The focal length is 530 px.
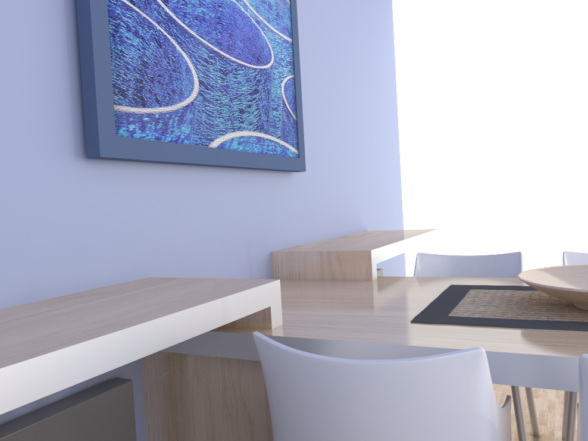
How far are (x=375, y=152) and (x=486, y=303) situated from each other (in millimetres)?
2253

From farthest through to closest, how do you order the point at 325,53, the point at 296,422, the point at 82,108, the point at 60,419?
1. the point at 325,53
2. the point at 82,108
3. the point at 60,419
4. the point at 296,422

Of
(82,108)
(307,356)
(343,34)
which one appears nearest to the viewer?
(307,356)

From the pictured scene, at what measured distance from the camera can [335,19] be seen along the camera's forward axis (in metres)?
3.11

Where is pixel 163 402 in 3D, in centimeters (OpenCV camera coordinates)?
(-39, 54, 156)

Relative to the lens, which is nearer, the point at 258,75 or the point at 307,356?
the point at 307,356

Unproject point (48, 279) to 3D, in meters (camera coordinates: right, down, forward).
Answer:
(-0.61, 0.15, 1.32)

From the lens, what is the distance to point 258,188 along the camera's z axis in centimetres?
224

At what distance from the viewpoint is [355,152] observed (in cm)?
332

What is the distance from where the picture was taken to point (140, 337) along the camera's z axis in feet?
3.12

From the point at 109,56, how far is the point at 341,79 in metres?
1.94

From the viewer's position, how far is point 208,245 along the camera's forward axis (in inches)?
75.3

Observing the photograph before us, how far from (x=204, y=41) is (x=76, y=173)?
699mm

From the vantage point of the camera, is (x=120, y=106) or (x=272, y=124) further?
(x=272, y=124)

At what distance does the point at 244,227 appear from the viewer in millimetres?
2133

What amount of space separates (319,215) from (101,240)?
149cm

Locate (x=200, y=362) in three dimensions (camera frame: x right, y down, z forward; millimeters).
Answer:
(-264, 399, 1489)

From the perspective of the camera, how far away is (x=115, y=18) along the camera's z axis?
1454 millimetres

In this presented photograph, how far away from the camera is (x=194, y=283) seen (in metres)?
1.44

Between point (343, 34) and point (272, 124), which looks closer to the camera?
point (272, 124)

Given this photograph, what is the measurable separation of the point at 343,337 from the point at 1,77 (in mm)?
1003

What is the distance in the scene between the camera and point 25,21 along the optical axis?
50.6 inches

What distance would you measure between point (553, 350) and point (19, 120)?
4.24 feet
